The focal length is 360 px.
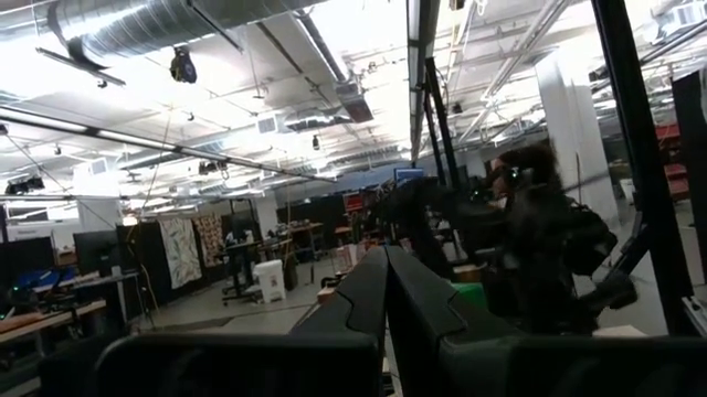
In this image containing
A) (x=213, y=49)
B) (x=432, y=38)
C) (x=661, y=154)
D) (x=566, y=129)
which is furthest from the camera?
(x=566, y=129)

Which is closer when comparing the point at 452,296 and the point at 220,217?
the point at 452,296

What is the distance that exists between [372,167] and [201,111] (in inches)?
101.84

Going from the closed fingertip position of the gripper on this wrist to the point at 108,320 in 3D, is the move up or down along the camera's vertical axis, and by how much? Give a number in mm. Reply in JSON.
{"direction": "down", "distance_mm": 1181}

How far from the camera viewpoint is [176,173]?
18.987 ft

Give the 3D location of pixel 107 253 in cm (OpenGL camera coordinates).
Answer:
(-287.8, -60.2, -411.3)

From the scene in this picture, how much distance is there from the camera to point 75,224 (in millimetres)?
4870

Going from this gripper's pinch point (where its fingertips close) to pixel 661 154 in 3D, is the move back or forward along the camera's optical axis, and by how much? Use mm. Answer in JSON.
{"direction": "forward", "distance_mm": 468}

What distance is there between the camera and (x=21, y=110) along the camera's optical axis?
12.171 feet

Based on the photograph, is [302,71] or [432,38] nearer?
[432,38]

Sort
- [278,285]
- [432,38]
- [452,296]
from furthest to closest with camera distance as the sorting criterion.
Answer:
[278,285]
[432,38]
[452,296]

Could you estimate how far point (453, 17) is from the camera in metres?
3.503

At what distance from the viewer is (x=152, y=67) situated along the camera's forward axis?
3.562 metres

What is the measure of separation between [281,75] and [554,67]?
129.42 inches

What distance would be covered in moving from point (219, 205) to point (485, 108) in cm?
442.9

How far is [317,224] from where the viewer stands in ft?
18.949

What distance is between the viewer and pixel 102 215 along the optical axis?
506.1 centimetres

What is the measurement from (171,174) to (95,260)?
6.928 feet

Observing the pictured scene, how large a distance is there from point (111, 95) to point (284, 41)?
2008 millimetres

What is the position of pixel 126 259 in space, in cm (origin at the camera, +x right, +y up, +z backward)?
(-273.6, -69.9, -423.5)

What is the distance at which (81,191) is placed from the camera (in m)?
5.029

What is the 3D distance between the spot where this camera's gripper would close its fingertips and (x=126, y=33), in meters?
3.055

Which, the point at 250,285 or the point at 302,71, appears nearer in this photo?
the point at 302,71

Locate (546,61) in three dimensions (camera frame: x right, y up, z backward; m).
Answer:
(2.338, 1.722, -4.350)

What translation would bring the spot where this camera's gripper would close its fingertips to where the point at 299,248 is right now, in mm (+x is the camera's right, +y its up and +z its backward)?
(-911, -748, -5684)

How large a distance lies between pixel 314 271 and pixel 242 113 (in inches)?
104.64

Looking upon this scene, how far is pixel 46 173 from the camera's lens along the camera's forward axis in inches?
191.53
